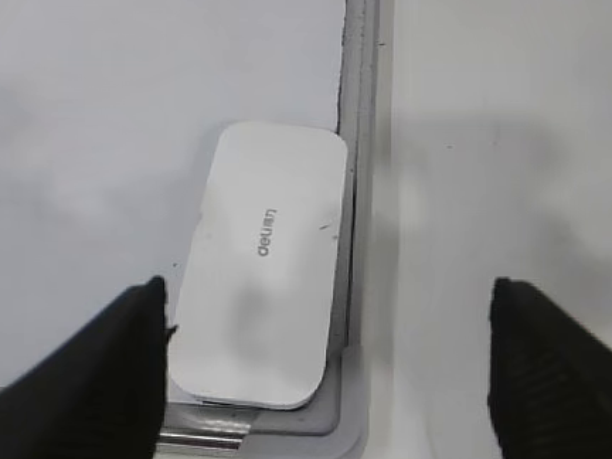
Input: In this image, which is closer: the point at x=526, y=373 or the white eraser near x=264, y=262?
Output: point at x=526, y=373
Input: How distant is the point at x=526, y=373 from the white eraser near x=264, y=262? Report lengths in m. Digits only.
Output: 0.190
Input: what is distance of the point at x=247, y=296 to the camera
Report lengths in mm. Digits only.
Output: 280
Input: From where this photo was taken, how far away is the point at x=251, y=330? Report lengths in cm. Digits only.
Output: 27.5
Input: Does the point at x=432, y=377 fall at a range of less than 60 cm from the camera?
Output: yes
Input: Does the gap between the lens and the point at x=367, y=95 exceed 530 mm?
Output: no
